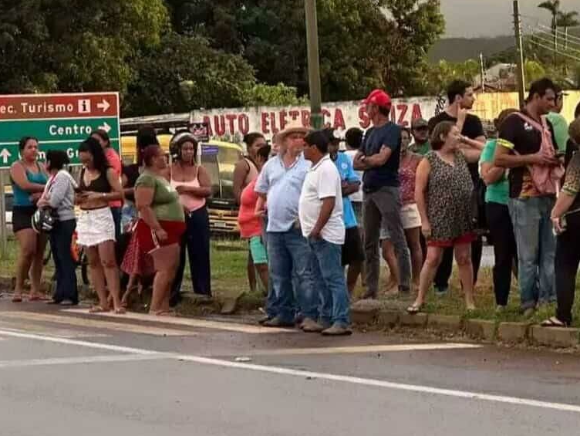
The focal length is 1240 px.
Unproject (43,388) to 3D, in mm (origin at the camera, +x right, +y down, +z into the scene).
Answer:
(-1731, 1198, 8799)

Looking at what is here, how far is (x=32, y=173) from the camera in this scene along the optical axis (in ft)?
49.3

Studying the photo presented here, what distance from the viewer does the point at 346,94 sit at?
5340cm

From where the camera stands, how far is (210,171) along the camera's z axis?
89.4ft

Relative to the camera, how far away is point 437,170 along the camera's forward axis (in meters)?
11.3

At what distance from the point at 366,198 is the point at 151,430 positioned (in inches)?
222

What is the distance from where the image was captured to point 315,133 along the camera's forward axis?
36.6 ft

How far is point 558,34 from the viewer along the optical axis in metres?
71.1

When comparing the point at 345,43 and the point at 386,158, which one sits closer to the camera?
the point at 386,158

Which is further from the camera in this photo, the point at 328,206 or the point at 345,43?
the point at 345,43

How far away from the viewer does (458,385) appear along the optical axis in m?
8.54

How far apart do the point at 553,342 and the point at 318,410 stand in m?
3.00

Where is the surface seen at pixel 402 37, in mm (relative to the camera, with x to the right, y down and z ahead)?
(5055, -8077, 55348)

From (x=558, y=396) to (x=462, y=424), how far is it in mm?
1035

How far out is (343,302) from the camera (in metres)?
11.3

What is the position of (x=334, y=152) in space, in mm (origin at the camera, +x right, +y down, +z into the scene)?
(459, -679, 12837)

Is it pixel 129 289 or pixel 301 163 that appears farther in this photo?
pixel 129 289

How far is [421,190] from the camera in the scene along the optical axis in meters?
11.3

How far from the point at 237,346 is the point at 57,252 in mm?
4424

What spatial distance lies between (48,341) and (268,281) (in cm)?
250

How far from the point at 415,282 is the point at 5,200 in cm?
1245

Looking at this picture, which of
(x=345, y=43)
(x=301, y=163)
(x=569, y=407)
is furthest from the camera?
(x=345, y=43)

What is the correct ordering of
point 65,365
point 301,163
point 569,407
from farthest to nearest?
point 301,163, point 65,365, point 569,407
